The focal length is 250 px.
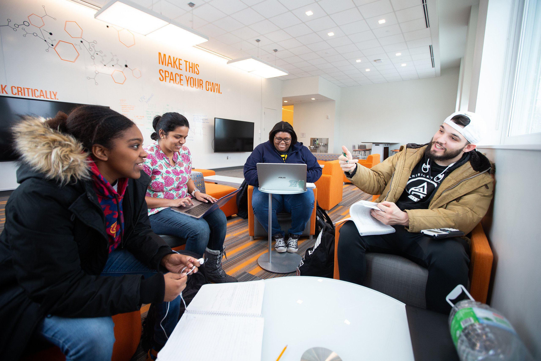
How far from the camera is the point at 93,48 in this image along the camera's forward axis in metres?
4.46

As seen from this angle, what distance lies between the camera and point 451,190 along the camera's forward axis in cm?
139

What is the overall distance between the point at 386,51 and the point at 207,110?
496 cm

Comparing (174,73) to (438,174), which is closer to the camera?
(438,174)

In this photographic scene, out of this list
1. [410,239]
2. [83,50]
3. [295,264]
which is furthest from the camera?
[83,50]

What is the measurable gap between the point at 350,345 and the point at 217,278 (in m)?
1.21

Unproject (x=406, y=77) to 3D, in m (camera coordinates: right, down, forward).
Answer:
(4.86, -3.70, 8.85)

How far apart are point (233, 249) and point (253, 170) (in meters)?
0.81

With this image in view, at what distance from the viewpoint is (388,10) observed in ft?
14.5

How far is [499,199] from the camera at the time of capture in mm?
1247

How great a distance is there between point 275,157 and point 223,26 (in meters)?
4.10

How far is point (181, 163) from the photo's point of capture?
74.6 inches

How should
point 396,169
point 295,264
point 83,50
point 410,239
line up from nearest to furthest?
point 410,239
point 396,169
point 295,264
point 83,50

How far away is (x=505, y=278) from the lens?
38.1 inches

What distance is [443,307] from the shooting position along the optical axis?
1143 mm

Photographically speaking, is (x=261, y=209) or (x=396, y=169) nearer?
(x=396, y=169)

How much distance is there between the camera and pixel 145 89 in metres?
5.33

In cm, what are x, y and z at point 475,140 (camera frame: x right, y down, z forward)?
(118, -23, 142)

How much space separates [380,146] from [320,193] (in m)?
5.25

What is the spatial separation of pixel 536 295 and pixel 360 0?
15.9 feet

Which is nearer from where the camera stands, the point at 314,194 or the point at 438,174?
the point at 438,174

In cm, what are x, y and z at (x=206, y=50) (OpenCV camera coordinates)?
(-166, -340, 646)

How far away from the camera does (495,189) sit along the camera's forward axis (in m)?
1.34
